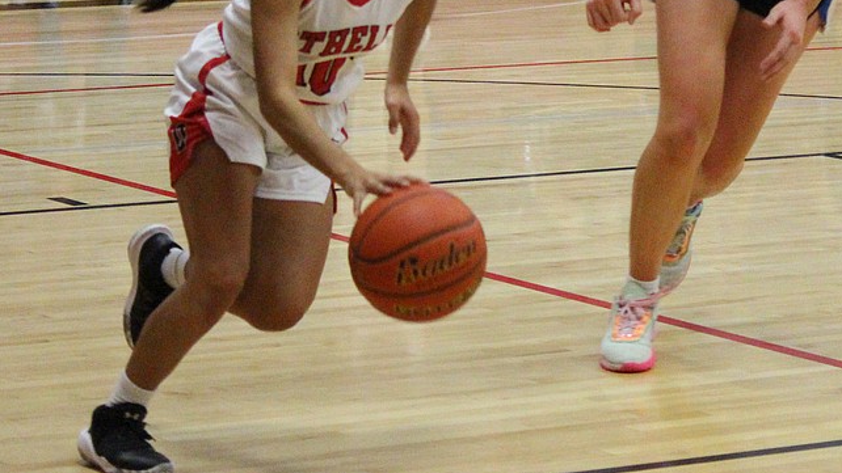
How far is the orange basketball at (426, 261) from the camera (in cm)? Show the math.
Edges: (347, 252), (487, 252)
Actual span ≈ 22.5 cm
Span in the image = 487 − 347 = 140 px
Focal length ≈ 1970 px
Distance = focal length × actual span / span in the image = 1970 × 22.5 / 140 = 316.6 cm
